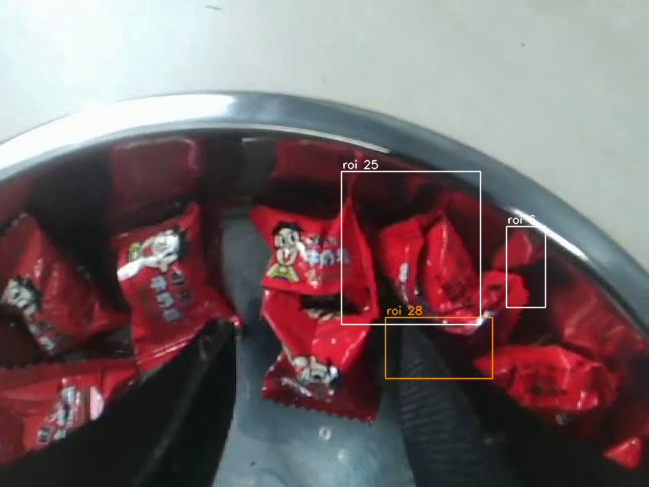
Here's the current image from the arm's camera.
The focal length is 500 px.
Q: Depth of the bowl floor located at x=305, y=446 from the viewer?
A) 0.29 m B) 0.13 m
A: B)
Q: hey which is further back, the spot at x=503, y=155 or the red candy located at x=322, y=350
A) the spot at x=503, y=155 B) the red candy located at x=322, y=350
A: A)
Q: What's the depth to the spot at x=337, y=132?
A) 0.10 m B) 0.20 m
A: A)
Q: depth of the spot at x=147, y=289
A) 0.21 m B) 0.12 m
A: B)
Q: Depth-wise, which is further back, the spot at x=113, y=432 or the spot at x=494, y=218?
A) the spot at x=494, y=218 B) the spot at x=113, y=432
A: A)
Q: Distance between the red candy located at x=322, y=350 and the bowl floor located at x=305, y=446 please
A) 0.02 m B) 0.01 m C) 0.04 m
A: C)
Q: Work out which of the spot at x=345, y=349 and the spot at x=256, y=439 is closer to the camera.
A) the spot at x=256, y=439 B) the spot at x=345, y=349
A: B)
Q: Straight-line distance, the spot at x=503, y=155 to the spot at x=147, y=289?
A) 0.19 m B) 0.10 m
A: B)
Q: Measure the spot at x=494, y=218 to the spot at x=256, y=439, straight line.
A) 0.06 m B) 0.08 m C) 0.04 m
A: B)
